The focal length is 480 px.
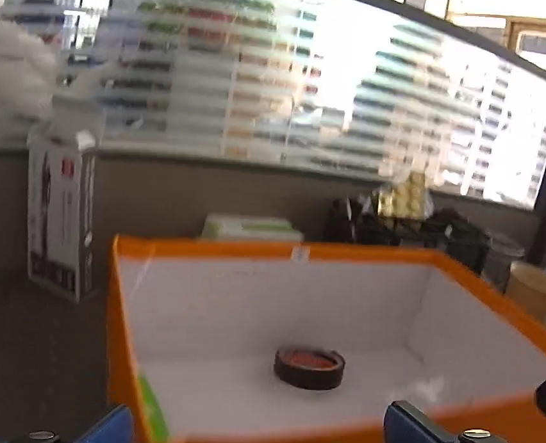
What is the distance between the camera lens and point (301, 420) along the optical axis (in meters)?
0.326

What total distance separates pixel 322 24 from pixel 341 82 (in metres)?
0.071

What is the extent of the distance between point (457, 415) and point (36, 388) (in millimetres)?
281

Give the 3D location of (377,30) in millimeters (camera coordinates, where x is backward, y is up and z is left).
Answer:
(-512, 223, -118)

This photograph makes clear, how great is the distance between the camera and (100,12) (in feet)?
1.354

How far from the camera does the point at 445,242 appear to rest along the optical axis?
506 mm

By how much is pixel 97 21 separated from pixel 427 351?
0.447 meters

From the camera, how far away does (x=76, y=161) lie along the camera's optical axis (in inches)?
15.01

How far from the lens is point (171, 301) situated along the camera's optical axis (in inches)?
13.63

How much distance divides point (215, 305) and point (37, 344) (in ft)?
0.506

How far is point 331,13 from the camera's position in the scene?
0.489 metres

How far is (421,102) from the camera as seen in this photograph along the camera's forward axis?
1.851 ft

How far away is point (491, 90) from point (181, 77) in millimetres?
410

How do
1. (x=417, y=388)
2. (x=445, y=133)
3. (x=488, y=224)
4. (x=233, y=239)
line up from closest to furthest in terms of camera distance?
(x=417, y=388)
(x=233, y=239)
(x=445, y=133)
(x=488, y=224)

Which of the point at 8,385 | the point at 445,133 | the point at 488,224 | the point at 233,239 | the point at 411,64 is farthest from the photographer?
the point at 488,224

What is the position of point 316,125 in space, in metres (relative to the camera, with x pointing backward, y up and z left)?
(-0.530, 0.109, -0.048)

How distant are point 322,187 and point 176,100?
0.631ft

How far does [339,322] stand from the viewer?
411 mm

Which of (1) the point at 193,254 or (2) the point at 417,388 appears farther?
(2) the point at 417,388

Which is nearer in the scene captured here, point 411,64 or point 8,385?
point 8,385

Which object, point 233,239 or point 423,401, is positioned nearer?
point 423,401

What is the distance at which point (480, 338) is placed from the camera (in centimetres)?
36.7

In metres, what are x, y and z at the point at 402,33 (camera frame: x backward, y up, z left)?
(-0.524, 0.226, -0.151)
